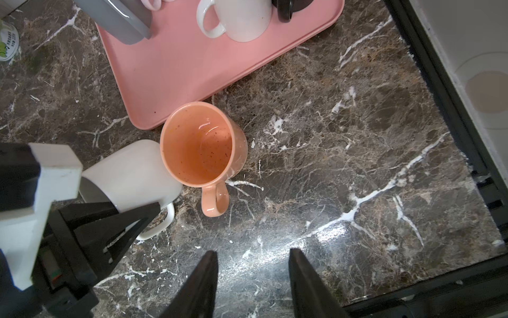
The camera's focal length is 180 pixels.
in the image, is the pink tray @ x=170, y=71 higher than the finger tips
Yes.
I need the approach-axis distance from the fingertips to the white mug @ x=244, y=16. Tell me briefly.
232 mm.
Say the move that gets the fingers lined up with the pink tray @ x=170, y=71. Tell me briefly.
It needs 140 mm to the left and 74 mm up.
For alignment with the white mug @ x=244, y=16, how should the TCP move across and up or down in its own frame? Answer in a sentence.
It's 9 mm to the left and 139 mm up in the gripper's frame.
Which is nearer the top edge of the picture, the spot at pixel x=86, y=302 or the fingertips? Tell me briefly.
The fingertips are closer to the top edge than the spot at pixel x=86, y=302.
